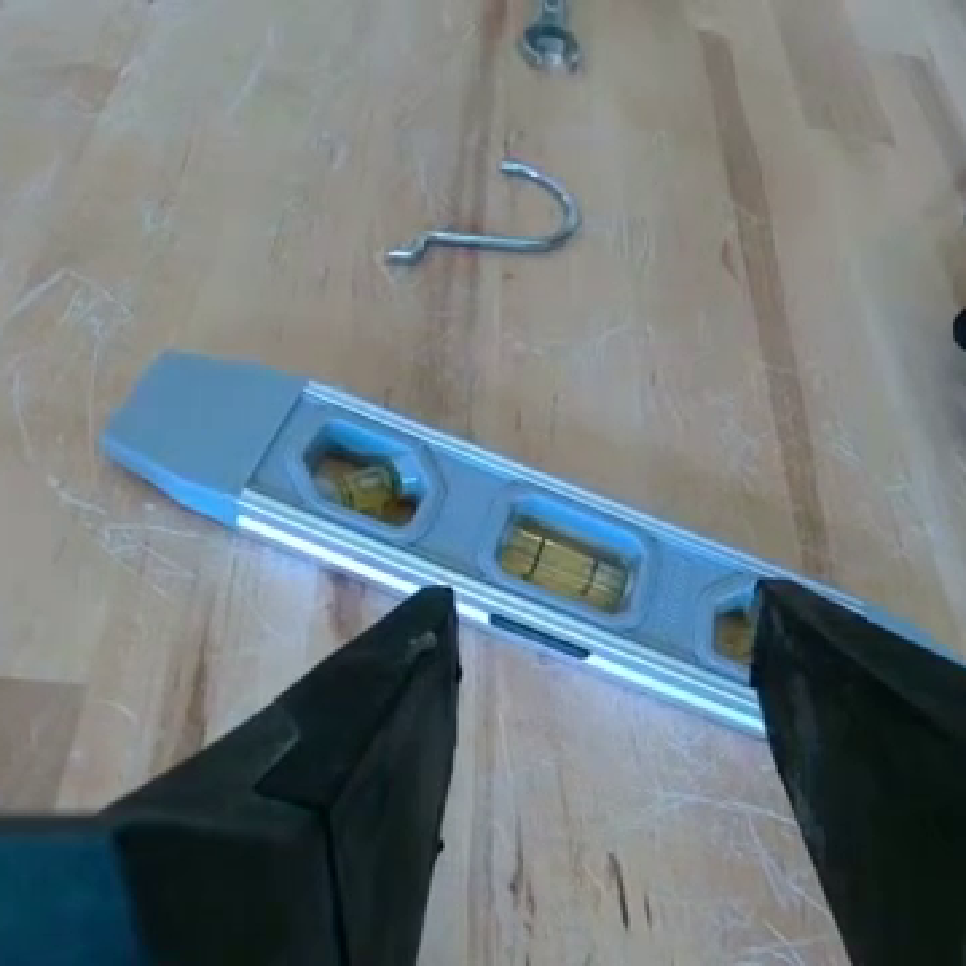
Q: Give me the in-plane correction for aiming the gripper at the loose metal hook. Use cm. A rough figure will do.
A: 1 cm left and 3 cm up in the end effector's frame.
Q: am i left of the silver level bar
Answer yes or no.
A: no
Q: Find the depth of the silver level bar. Use cm. A rough figure will do.
A: About 21 cm from the camera.
